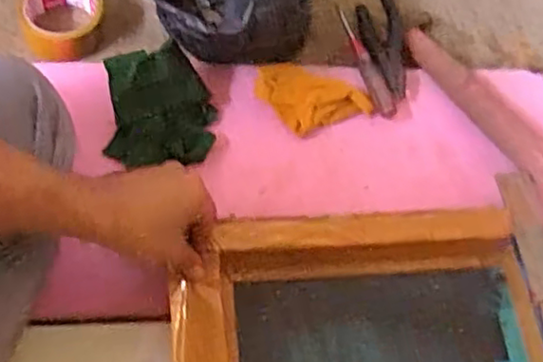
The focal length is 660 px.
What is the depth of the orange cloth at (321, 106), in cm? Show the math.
Edge pixels: (254, 83), (372, 115)
Physical span ≈ 13.8 cm
Span in the image = √((372 - 254)² + (115 - 83)²) = 122 px
Distance from the camera = focal length · physical span / span in the image = 660 · 13.8 / 122 = 74.7 cm
